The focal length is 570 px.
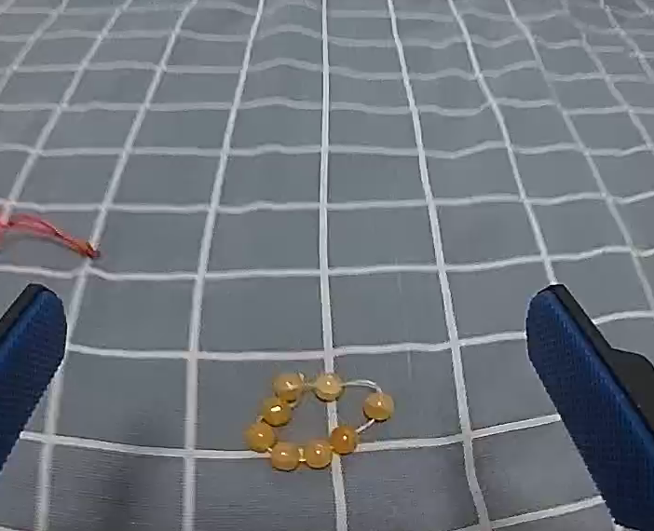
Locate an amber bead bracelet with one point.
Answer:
(320, 418)

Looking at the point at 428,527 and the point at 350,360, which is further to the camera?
the point at 350,360

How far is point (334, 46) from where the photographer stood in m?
0.343

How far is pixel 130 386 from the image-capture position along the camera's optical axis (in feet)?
0.647

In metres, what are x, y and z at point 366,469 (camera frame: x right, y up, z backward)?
(0.014, -0.071, -0.190)

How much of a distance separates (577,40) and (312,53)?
0.199 meters

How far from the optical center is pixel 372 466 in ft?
0.627

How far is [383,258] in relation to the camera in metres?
0.241

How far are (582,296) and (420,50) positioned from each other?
19.7 cm

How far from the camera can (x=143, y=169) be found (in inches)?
10.36

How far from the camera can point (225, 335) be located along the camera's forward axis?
21.3 centimetres

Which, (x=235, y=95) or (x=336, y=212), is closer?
(x=336, y=212)

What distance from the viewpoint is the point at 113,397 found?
0.194 metres

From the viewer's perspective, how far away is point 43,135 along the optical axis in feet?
0.892

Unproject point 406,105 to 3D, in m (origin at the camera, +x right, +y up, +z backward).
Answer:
(0.045, 0.088, -0.310)

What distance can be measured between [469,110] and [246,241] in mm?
154

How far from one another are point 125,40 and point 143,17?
0.102 feet

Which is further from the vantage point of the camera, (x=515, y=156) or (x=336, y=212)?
(x=515, y=156)
